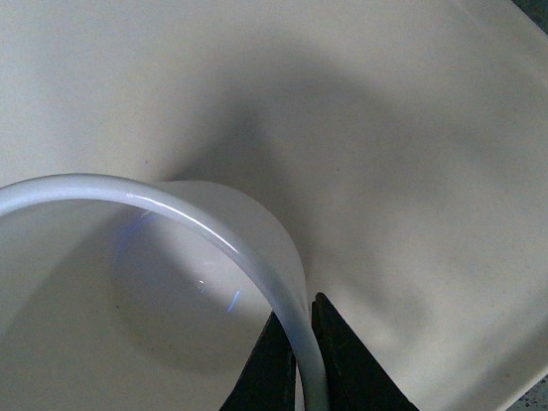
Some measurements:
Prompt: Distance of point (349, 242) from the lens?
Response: about 157 mm

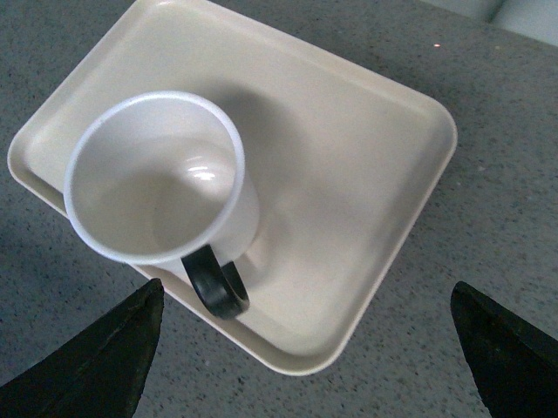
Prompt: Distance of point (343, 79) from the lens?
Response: about 277 mm

